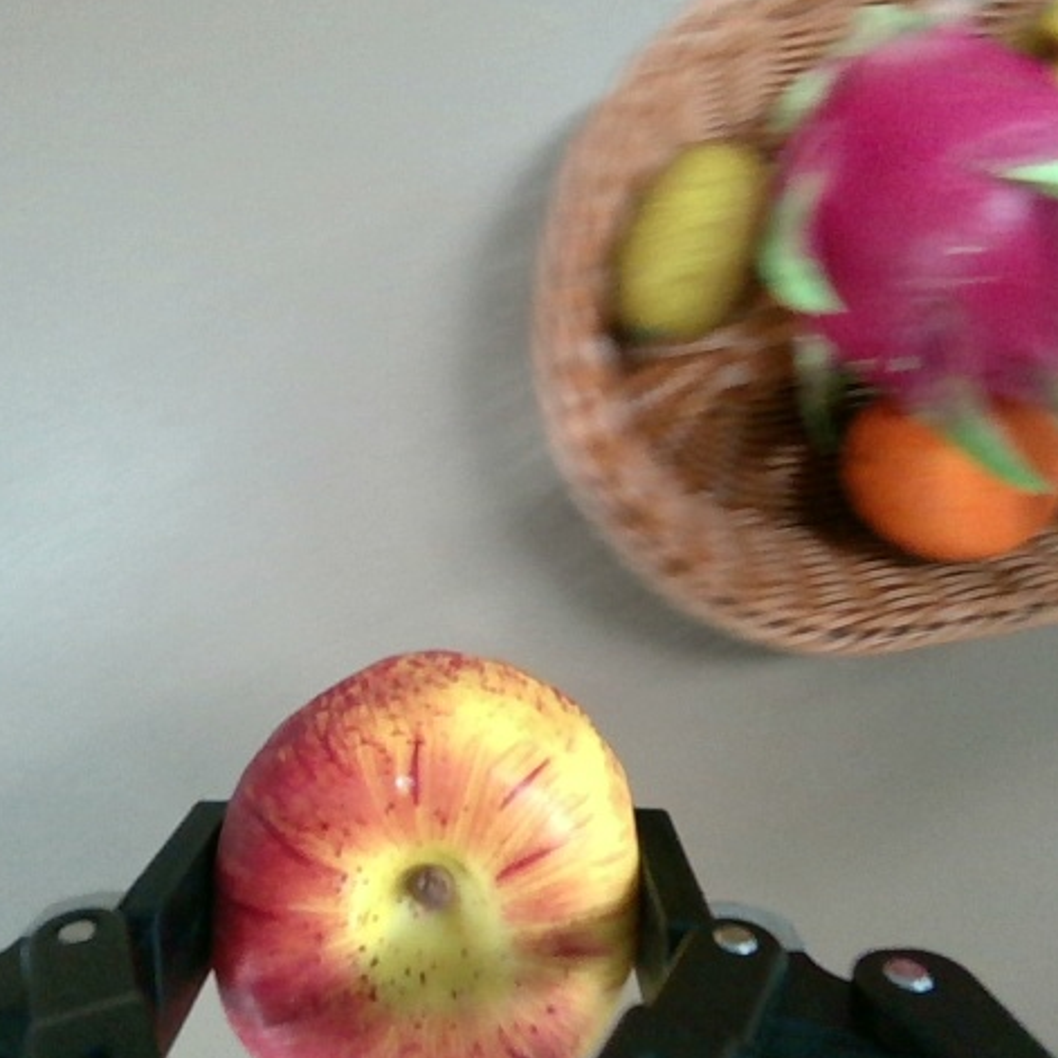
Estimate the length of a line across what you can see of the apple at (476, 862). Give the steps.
Actual size ≈ 6.2 cm
Edge pixels: (219, 862), (636, 862)
Size in pixels = 636 - 219 = 417 px
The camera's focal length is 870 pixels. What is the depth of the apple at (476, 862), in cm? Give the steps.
Distance = focal length · actual size / size in pixels = 870 · 6.2 / 417 = 12.9 cm
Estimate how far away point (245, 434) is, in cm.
35.2
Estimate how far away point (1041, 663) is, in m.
0.400
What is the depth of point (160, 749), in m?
0.372
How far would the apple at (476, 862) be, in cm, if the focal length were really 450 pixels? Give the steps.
Distance = focal length · actual size / size in pixels = 450 · 6.2 / 417 = 6.7 cm
